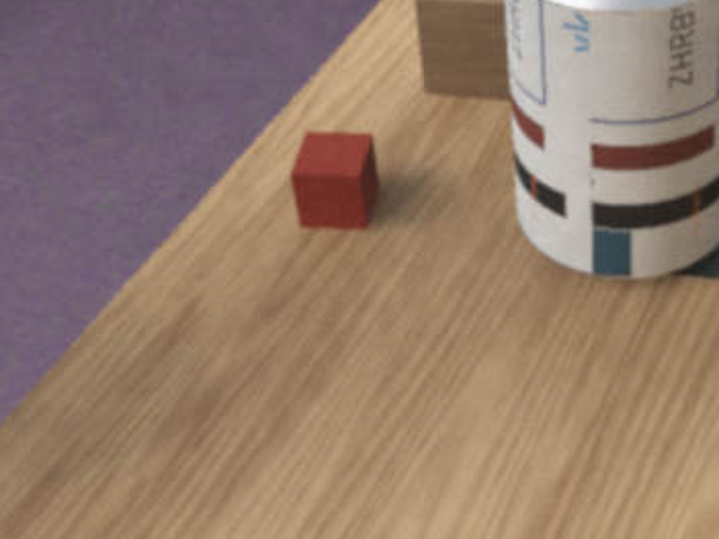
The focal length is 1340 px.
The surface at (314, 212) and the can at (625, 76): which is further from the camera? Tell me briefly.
I think the surface at (314, 212).
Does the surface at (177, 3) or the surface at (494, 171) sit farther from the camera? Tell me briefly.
I think the surface at (177, 3).
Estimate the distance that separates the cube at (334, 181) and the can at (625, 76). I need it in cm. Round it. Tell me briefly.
Close to 12cm.
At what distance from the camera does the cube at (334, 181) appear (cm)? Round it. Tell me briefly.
The cube at (334, 181) sits about 46cm away.
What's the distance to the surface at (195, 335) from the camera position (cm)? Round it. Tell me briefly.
It's about 45cm away.
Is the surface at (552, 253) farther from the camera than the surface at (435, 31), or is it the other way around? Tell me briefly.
It's the surface at (435, 31).
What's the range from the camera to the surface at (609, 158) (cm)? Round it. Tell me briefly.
The surface at (609, 158) sits about 40cm away.
